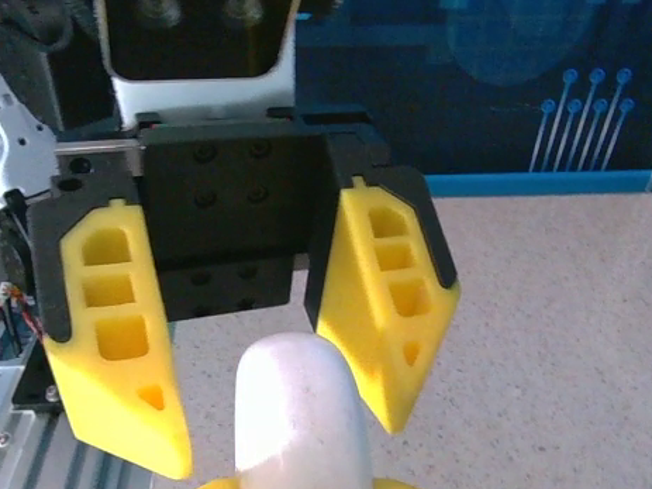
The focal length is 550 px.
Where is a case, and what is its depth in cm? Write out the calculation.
Position in the image: (299, 474)
Edge pixels: (238, 485), (372, 468)
Size in the image = √((372 - 238)² + (485 - 468)²) = 135 px
Actual size ≈ 2.0 cm
Depth = focal length · actual size / size in the image = 550 · 2.0 / 135 = 8.1 cm
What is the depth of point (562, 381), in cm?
47.9
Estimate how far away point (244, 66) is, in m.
0.136
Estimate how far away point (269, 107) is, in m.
0.170
